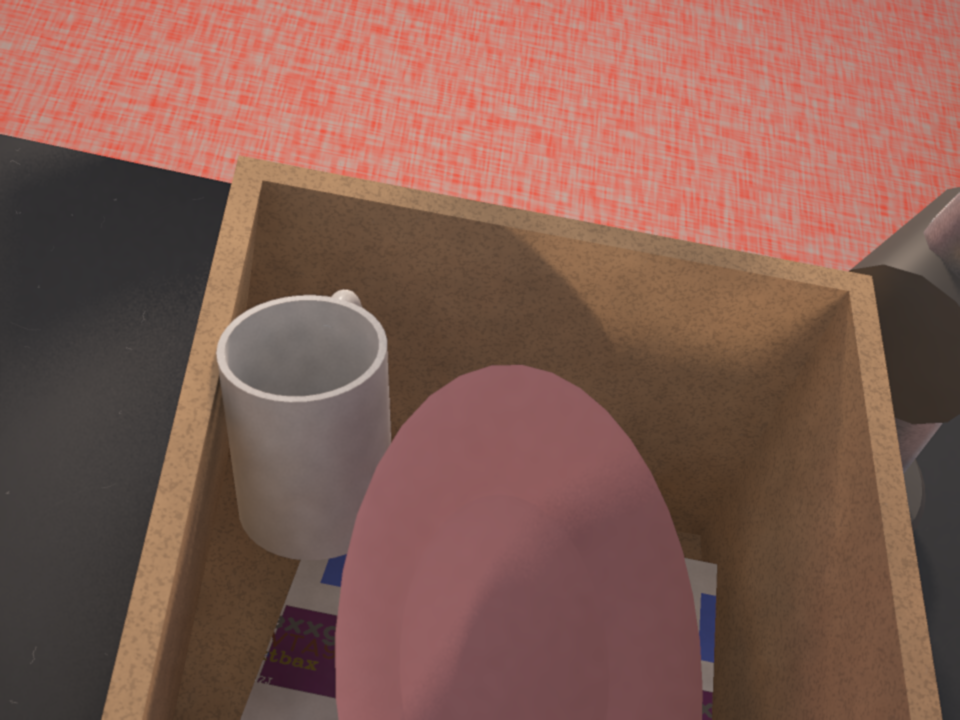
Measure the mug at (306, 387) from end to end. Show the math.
Real size: about 11.0 cm
Edge pixels: (294, 296), (329, 557)
Apparent size = sqrt((329 - 294)^2 + (557 - 296)^2) = 263 px
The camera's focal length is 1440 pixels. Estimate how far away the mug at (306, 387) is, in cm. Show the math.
Distance = focal length * real size / apparent size = 1440 * 11.0 / 263 = 60.2 cm
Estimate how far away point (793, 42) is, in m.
2.224
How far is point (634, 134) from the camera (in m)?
2.010
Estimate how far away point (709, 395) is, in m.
0.737
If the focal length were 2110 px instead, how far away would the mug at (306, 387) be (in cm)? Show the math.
Distance = focal length * real size / apparent size = 2110 * 11.0 / 263 = 88.3 cm
